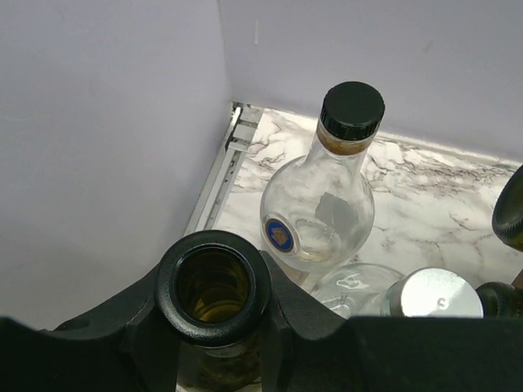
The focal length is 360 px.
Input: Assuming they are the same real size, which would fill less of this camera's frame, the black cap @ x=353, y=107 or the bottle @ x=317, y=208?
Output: the bottle
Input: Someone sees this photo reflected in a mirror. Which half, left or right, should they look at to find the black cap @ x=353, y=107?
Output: left
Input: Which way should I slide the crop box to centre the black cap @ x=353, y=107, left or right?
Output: right
